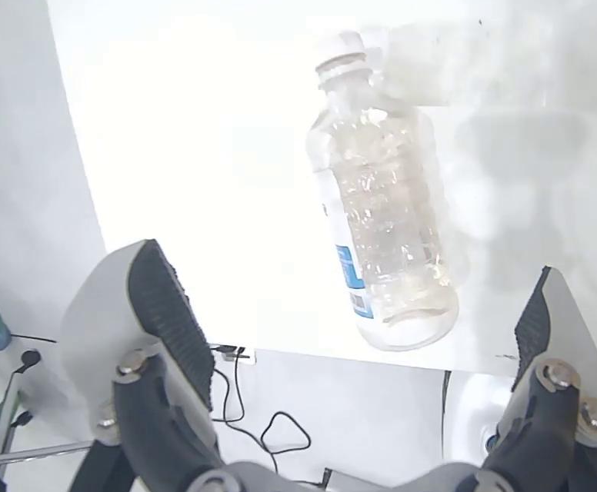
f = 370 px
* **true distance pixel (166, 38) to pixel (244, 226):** 142 mm
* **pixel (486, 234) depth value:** 230 mm
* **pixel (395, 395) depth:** 1024 mm
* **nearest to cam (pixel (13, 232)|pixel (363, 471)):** pixel (363, 471)
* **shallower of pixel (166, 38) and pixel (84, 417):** pixel (166, 38)
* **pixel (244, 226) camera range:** 296 mm
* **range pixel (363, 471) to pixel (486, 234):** 1197 mm
